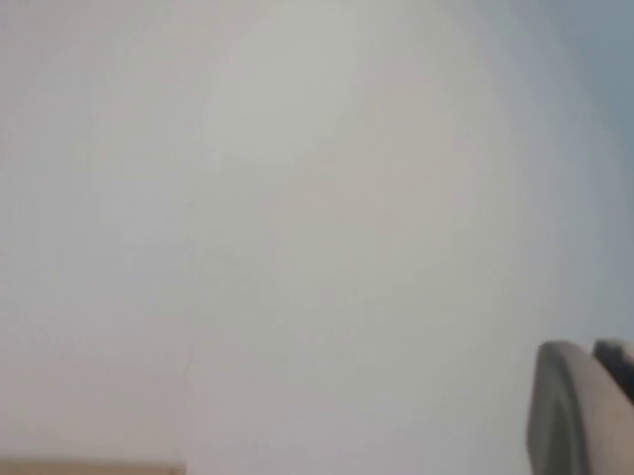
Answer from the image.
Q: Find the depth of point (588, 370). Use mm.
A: 97 millimeters
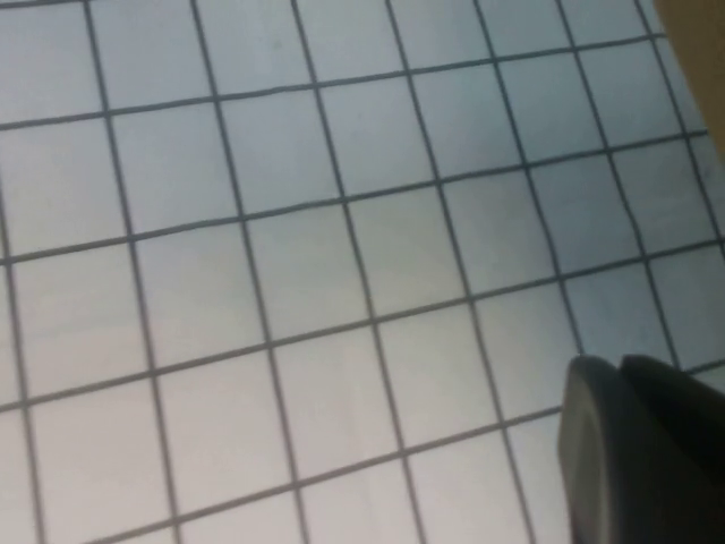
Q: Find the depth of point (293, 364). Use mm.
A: 264 millimeters
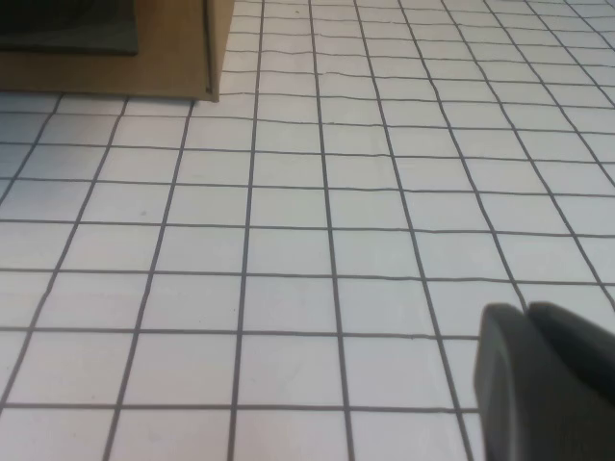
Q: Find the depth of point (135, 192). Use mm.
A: 362 millimeters
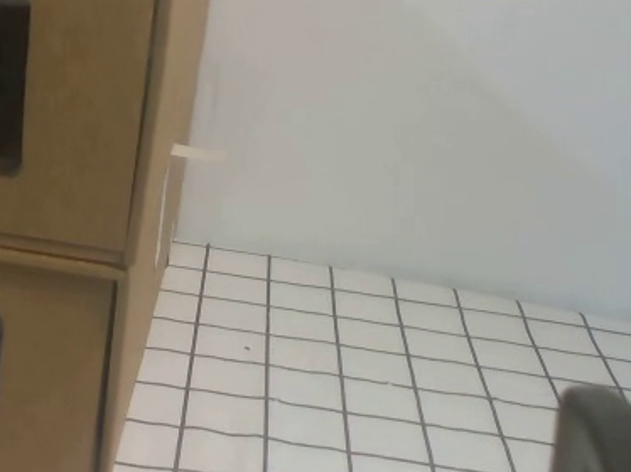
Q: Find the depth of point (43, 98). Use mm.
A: 376 millimeters
